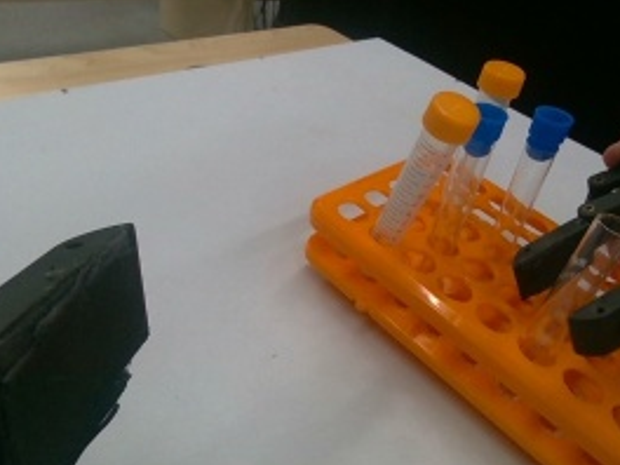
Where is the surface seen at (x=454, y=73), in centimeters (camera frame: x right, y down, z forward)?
(37.3, -40.8, 128.7)

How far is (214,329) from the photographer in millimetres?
255

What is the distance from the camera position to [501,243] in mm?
275

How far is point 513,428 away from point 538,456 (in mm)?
15

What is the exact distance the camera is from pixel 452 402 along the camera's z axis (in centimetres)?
24.6

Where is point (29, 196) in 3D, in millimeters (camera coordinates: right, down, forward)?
(-163, -21, 304)

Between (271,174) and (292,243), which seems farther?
(271,174)

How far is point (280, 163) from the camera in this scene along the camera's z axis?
38.0 centimetres

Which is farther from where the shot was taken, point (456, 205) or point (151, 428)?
point (456, 205)

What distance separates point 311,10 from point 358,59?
96.6 cm

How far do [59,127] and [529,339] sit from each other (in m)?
0.33

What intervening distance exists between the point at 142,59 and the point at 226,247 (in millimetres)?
301

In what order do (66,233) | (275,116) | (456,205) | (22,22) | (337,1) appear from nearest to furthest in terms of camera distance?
(456,205) < (66,233) < (275,116) < (337,1) < (22,22)

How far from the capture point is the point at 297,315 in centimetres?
27.1

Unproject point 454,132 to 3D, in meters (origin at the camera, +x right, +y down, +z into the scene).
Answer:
(0.056, -0.039, 0.195)

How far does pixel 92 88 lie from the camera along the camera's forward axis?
41.3cm

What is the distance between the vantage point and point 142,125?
383 millimetres

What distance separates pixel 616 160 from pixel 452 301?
0.12 metres

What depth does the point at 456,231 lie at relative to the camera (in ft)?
0.84

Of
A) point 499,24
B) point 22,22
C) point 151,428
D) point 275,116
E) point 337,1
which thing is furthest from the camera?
point 22,22

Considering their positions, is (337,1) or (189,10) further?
(189,10)

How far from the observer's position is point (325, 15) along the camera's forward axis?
144.4 cm

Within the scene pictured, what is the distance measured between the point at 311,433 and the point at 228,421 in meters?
0.04
